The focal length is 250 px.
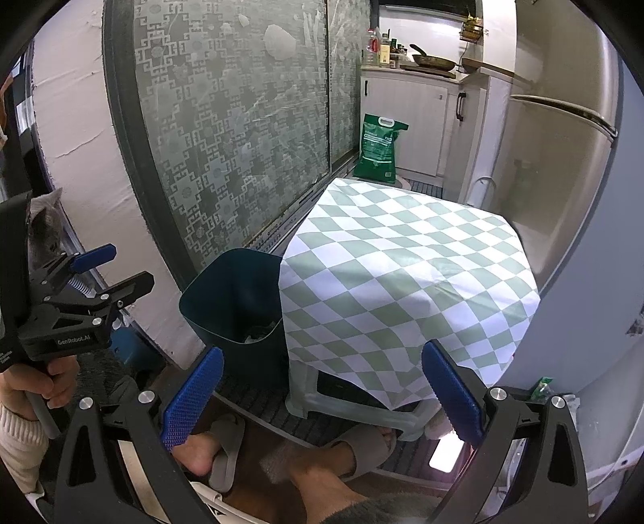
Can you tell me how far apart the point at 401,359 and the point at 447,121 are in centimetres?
145.6

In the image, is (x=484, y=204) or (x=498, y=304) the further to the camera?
(x=484, y=204)

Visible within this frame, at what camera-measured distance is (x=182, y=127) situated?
414mm

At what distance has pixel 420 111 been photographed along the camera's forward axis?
1148 mm

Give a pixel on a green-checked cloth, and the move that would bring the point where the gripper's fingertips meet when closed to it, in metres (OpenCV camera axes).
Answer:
(402,290), offset (0.080, -0.018, 0.108)

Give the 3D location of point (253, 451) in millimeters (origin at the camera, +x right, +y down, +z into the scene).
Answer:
(-176, 464, 498)

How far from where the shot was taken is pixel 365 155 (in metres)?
1.388

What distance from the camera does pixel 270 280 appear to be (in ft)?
1.905

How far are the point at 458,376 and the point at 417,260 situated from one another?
0.623 ft

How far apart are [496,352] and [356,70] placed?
1.647 meters

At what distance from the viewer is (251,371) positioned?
1.530 feet

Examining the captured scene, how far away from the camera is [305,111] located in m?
0.835

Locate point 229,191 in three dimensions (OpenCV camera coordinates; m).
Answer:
(-0.261, -0.228, 0.641)

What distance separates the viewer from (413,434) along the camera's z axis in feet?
1.502

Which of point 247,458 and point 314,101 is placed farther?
point 314,101

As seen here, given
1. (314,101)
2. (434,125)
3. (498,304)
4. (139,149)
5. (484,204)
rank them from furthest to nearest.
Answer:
(434,125) > (314,101) > (484,204) > (139,149) > (498,304)

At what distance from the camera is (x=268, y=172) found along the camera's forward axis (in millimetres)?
777

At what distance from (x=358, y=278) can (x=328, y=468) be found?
0.391 metres
